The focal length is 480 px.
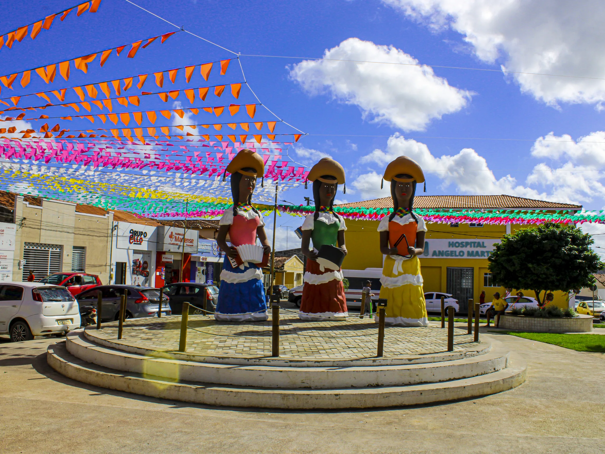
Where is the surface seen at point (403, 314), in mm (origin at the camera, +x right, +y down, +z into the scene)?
(2212, 1916, 10377)

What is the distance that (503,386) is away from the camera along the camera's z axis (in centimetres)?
687

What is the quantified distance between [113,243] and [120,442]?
27340 millimetres

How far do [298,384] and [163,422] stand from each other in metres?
1.64

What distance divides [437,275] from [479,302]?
1764 cm

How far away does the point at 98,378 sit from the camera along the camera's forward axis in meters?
6.78

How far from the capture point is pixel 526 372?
8.01 metres

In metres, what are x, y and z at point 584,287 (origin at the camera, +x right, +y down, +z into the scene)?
(10.87, 2.34, 18.15)

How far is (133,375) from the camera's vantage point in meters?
6.55

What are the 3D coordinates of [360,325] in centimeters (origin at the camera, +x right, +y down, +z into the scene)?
(123, 208, 1005)

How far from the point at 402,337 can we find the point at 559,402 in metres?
2.88

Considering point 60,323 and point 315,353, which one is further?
point 60,323

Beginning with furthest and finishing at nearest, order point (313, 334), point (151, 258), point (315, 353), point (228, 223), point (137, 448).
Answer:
point (151, 258) > point (228, 223) > point (313, 334) > point (315, 353) > point (137, 448)

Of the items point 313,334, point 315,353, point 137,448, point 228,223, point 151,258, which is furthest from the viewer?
point 151,258

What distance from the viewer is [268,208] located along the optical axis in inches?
758

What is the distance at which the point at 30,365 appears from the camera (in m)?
8.40

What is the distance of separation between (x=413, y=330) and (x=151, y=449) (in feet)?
21.2

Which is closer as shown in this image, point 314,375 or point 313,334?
point 314,375

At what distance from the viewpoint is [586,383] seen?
7.58m

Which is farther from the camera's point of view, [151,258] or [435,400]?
[151,258]

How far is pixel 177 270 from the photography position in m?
36.0

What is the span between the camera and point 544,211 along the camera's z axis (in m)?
18.9

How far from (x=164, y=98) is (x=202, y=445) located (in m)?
6.60
